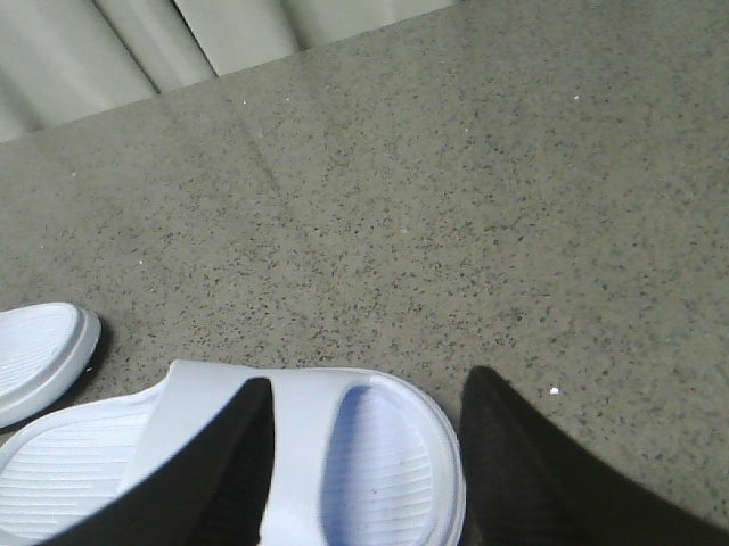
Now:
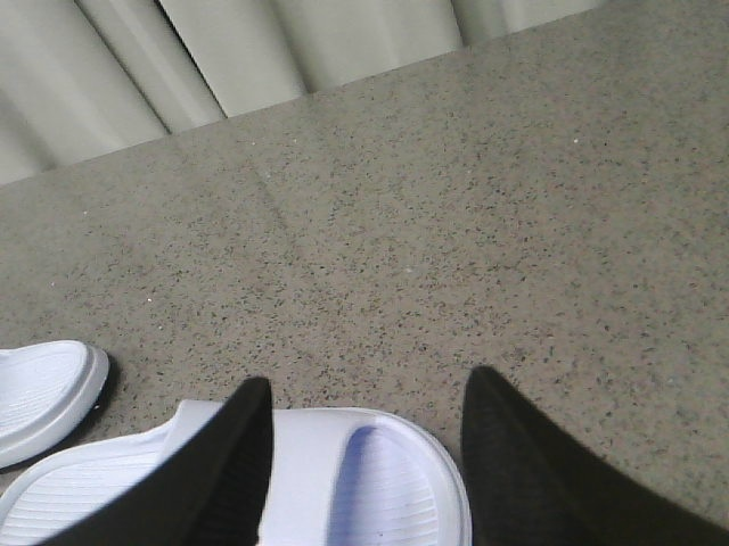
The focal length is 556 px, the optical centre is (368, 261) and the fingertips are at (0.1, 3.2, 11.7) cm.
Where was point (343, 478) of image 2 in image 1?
[337, 436]
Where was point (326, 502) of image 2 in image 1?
[320, 462]
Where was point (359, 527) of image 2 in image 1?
[353, 484]
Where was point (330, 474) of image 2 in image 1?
[324, 434]
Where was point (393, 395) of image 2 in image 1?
[388, 355]
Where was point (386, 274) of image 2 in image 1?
[381, 235]
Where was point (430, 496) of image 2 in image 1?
[424, 454]
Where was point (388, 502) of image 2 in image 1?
[383, 460]
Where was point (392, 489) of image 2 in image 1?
[386, 447]
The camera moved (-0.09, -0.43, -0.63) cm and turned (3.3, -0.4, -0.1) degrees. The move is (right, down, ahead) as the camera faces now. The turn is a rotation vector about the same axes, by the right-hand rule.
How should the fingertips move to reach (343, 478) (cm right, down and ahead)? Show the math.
In image 1: (337, 436)
Lens distortion: small
With the camera's turn undone = (337, 436) rotated by (-3.3, 0.4, 0.1) degrees = (340, 472)
Shift in y = 472 - 478 = -6 px, too small to triangulate
Depth ~ 23.3 cm
Right of the camera = (x - centre x) * depth / focal length = (343 - 368) * 23.3 / 556 = -1.0 cm
Down from the camera = (y - centre y) * depth / focal length = (478 - 261) * 23.3 / 556 = 9.1 cm
From the fingertips = (right, down, depth) - fingertips = (-1.0, 9.1, 23.3) - (0.1, 3.2, 11.7) = (-1.1, 5.9, 11.6) cm
If I closed now, would that point be between the fingertips? no
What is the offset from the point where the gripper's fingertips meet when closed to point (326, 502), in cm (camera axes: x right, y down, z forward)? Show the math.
In image 1: (320, 462)
Lens distortion: small
With the camera's turn undone = (320, 462) rotated by (-3.3, 0.4, 0.1) degrees = (322, 499)
Shift in x = 322 - 326 = -4 px, too small to triangulate
Depth ~ 21.2 cm
Right of the camera = (x - centre x) * depth / focal length = (326 - 368) * 21.2 / 556 = -1.6 cm
Down from the camera = (y - centre y) * depth / focal length = (502 - 261) * 21.2 / 556 = 9.2 cm
From the fingertips = (right, down, depth) - fingertips = (-1.6, 9.2, 21.2) - (0.1, 3.2, 11.7) = (-1.7, 6.0, 9.5) cm
If I closed now, would that point be between the fingertips? no
